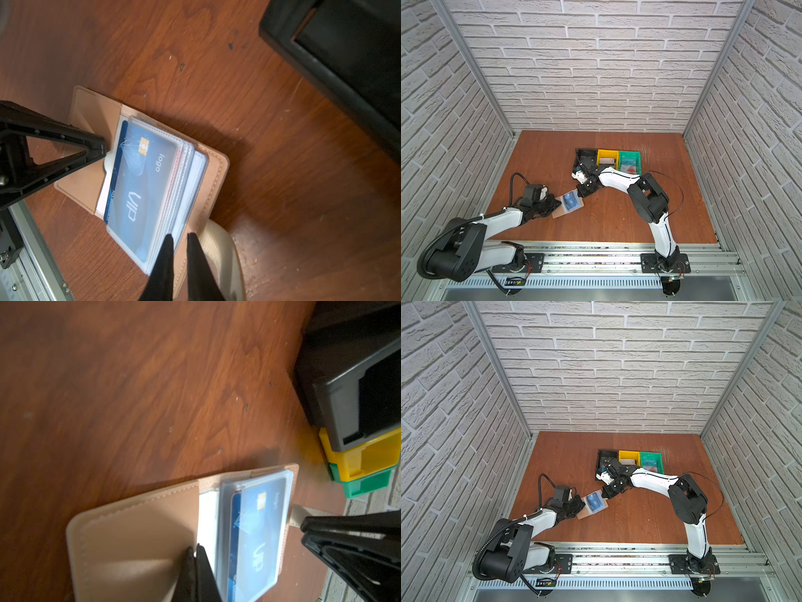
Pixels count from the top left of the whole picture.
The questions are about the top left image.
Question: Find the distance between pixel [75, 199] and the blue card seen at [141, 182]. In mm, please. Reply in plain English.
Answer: The distance separating pixel [75, 199] and the blue card seen at [141, 182] is roughly 118 mm.

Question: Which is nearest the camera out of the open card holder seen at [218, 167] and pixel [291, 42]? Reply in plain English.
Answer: Of the open card holder seen at [218, 167] and pixel [291, 42], the camera is closer to pixel [291, 42].

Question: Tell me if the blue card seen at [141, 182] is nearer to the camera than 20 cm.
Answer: yes

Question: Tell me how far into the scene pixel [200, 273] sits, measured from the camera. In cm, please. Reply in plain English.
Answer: Pixel [200, 273] has a depth from the camera of 6.7 cm.

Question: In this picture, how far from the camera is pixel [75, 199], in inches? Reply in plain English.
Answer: The distance from the camera to pixel [75, 199] is 6.7 in.

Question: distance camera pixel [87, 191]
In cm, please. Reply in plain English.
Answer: The depth of pixel [87, 191] is 16.2 cm.

